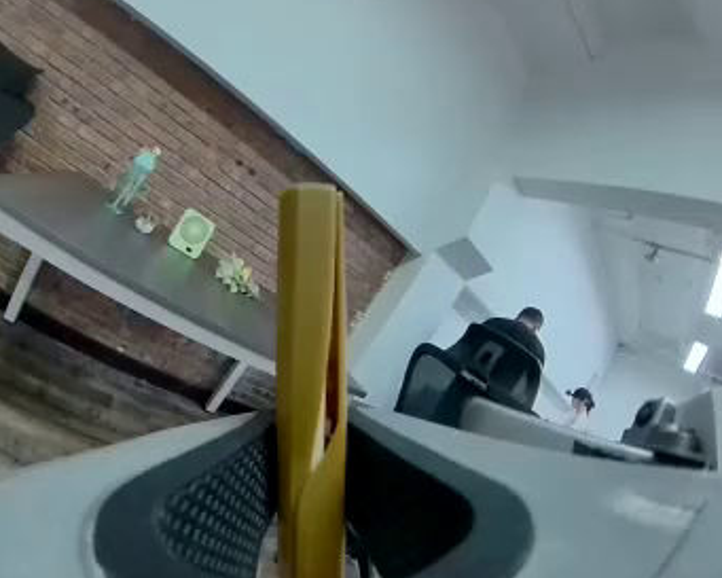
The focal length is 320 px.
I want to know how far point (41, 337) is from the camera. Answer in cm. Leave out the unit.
101.7
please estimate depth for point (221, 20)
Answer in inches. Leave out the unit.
37.3
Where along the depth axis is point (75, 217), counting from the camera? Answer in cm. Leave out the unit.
59.2
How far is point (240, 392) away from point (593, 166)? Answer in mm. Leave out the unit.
2344
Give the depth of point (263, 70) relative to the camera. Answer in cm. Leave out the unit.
111.9
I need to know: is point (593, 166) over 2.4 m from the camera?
No.
